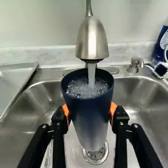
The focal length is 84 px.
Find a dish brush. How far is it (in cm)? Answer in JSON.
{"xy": [163, 71], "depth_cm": 32.2}
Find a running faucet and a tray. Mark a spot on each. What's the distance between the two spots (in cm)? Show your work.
Running faucet: pixel (92, 38), depth ≈ 11.5 cm
Tray: pixel (4, 91), depth ≈ 30.1 cm
Difference in the image plane ≈ 32.9 cm
Depth difference = 30.1 - 11.5 = 18.6 cm
Straight-line distance = sqrt(difference in the image plane^2 + depth difference^2) = sqrt(32.9^2 + 18.6^2) = 37.8 cm
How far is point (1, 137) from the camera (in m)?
0.218
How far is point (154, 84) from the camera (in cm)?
33.9
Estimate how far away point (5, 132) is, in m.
0.229
